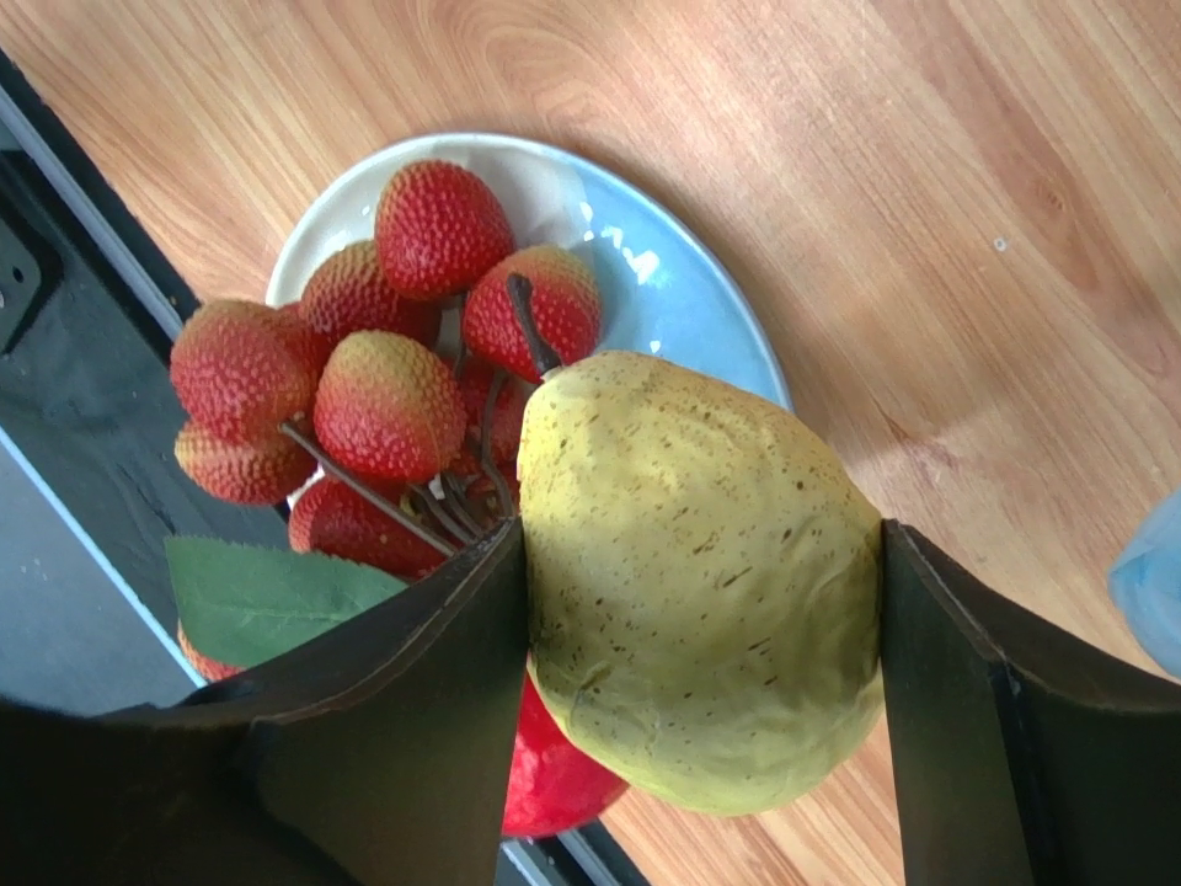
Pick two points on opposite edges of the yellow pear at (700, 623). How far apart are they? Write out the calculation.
True size ≈ 7.7 cm
Edge pixels: (697, 372), (703, 813)
Apparent size = √((703 − 697)² + (813 − 372)²) = 441 px
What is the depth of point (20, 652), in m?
0.451
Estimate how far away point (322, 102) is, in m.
0.260
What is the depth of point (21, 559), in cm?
41.7
